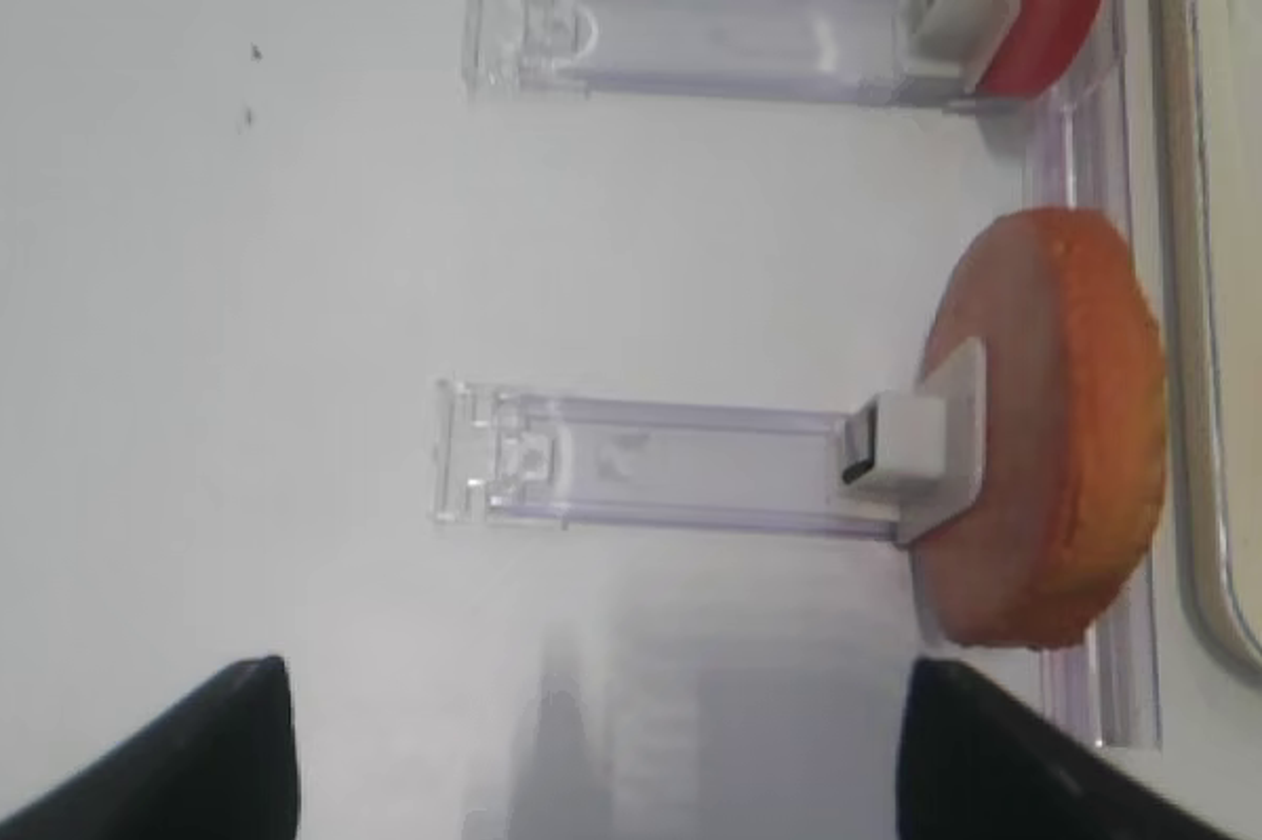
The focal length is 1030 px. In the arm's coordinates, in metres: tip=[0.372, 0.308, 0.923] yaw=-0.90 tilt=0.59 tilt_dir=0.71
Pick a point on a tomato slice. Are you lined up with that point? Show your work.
Tomato slice: at (1041, 32)
Where the gripper would land: (603, 690)
Gap right in the image ≈ 0.114 m
Gap up in the image ≈ 0.165 m
Image right, in the arm's axes = (cos(yaw), sin(yaw)) = (cos(-0.90), sin(-0.90)) = (0.622, -0.783)
Image up, in the arm's axes = (-sin(yaw), cos(yaw)) = (0.783, 0.622)
Move = gap right × image right + gap up × image up = 0.114 × (0.622, -0.783) + 0.165 × (0.783, 0.622) = (0.200, 0.013) m
Target = tip + move = (0.372, 0.308) + (0.200, 0.013) = (0.572, 0.321) m
Length of the move = √(0.200² + 0.013²) = 0.200 m
Lined up (within 0.02 m)? 0.200 ≥ 0.02, so no
